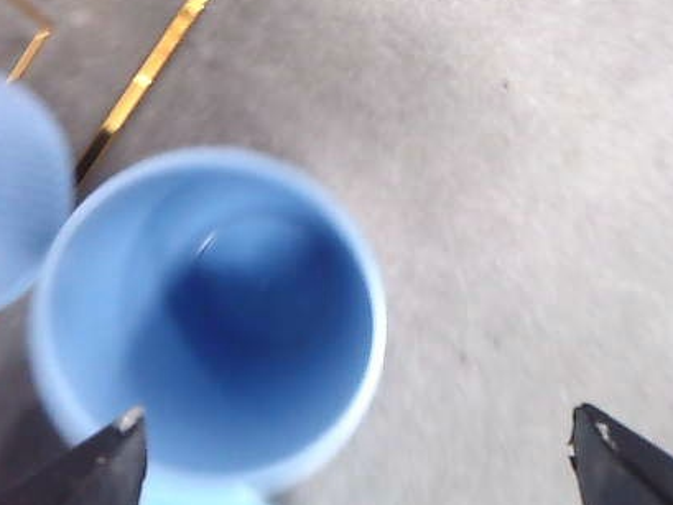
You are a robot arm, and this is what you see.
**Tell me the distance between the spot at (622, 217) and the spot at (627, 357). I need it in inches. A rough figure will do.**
roughly 2in

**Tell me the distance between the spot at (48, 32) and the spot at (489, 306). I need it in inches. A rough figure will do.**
roughly 8in

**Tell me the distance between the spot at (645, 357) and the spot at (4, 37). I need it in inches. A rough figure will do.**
roughly 11in

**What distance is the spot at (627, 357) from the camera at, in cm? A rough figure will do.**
Depth: 28cm.

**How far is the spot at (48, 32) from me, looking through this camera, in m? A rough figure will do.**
Maybe 0.29m.

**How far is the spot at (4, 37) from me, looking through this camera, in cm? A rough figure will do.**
That's 29cm.

